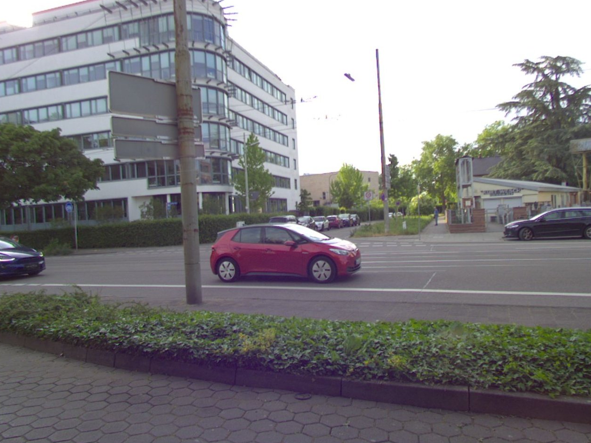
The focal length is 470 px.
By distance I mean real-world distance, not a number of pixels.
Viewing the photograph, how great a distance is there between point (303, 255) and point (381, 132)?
20.4 metres

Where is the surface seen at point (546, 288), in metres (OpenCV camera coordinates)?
(5.20, 1.35, 9.80)

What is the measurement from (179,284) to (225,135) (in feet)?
103

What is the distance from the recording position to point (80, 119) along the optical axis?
4375 cm

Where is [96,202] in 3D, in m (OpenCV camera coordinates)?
(-18.68, -1.71, 43.49)

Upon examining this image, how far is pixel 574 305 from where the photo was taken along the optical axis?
8231 mm

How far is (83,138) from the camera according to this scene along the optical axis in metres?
45.7

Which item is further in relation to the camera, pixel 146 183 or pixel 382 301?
pixel 146 183

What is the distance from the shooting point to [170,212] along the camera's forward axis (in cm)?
3868

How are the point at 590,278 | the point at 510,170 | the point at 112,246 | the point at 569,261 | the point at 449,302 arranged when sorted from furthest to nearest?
1. the point at 510,170
2. the point at 112,246
3. the point at 569,261
4. the point at 590,278
5. the point at 449,302

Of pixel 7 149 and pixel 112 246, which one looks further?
pixel 112 246

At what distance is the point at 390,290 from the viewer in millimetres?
10508

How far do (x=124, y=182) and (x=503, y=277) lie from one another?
1482 inches

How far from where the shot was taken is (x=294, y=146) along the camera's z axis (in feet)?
242

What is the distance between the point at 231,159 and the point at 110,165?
1115 centimetres

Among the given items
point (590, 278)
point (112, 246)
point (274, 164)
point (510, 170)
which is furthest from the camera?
point (510, 170)

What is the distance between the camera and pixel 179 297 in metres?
11.4

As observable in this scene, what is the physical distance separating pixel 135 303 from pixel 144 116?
157 inches

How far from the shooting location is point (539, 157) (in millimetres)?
70714

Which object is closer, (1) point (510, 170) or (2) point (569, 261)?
(2) point (569, 261)

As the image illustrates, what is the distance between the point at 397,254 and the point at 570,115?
67.9 m

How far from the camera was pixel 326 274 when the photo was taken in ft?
39.4

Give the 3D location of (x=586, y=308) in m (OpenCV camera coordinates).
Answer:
(4.53, 1.32, 7.38)
